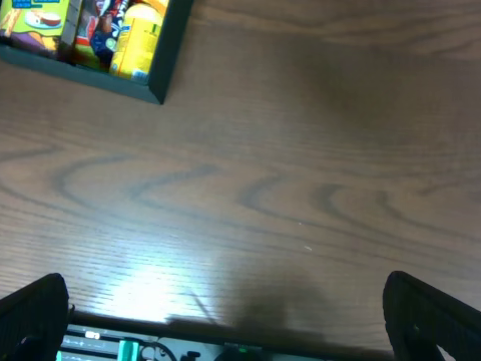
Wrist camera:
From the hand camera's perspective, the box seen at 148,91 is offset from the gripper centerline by one centimetre up.
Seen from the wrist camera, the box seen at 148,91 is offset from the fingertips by eight centimetres left.
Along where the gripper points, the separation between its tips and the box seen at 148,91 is twenty-nine centimetres.
